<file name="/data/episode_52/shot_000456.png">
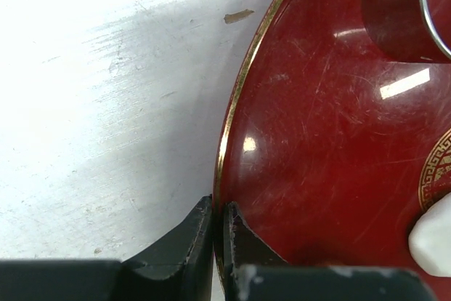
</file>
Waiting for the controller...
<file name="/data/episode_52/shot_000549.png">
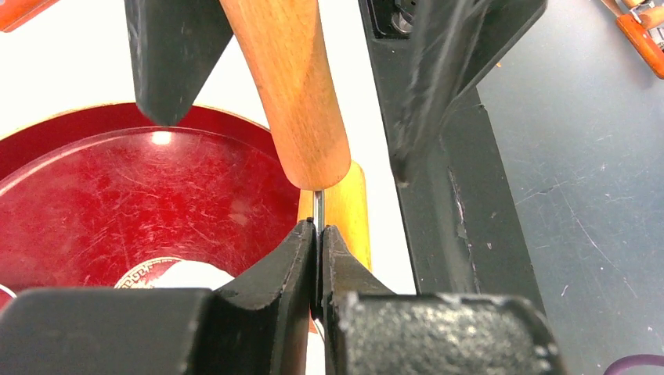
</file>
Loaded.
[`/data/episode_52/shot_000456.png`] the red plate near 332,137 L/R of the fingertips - right
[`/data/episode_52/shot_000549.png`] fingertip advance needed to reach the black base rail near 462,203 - 12.5 centimetres
